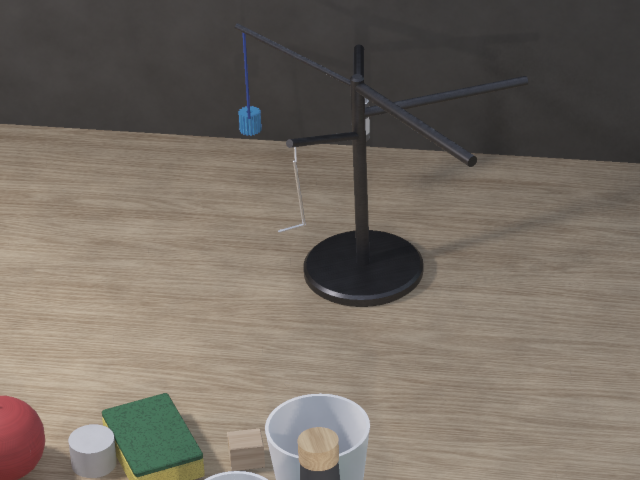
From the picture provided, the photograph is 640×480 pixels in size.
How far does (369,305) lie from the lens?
2.419 metres

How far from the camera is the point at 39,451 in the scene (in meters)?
2.197

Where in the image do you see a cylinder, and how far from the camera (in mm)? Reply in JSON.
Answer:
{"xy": [92, 451], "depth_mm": 2206}

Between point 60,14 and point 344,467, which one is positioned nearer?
point 344,467

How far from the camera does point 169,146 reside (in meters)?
2.685

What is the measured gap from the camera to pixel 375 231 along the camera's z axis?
2508mm

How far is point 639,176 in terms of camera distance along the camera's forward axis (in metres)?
2.600

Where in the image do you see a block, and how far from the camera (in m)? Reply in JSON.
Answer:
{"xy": [246, 449], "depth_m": 2.208}

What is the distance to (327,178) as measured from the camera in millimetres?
2619

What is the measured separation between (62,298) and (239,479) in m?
0.470

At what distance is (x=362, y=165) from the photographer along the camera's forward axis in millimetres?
2390

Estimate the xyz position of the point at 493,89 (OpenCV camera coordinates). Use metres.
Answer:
(0.171, -0.148, 2.389)

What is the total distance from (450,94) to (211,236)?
32.0cm

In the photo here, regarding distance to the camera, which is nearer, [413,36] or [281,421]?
[281,421]

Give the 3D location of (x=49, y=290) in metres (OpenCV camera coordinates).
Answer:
(-0.275, 0.051, 2.467)

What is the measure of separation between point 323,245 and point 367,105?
0.151 m

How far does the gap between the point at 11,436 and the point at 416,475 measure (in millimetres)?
368

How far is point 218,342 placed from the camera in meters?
2.384

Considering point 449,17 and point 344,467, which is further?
point 449,17
